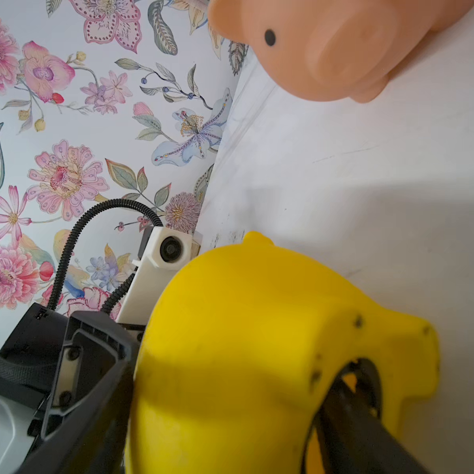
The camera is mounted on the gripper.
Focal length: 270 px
Does the piggy bank at x=330, y=48 sit on the left-hand side of the gripper in this picture? (yes/no) No
Teleop check — nudging the hand 120 mm forward, would it still be short of the piggy bank at x=330, y=48? (yes/no) No
